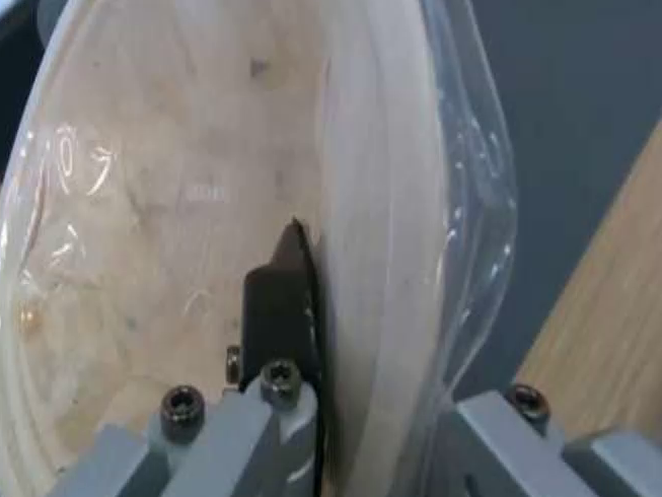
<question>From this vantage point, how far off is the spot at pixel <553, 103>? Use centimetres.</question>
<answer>Around 26.3 cm.</answer>
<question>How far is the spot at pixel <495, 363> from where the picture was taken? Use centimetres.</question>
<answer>19.4 cm, roughly.</answer>
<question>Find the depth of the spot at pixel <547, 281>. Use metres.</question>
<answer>I'd estimate 0.207 m.</answer>
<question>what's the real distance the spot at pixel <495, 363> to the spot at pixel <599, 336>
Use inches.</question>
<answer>About 1.4 in apart.</answer>
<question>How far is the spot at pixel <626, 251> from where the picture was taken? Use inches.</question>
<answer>About 8.0 in.</answer>
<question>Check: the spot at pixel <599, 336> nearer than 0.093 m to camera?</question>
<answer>Nope.</answer>
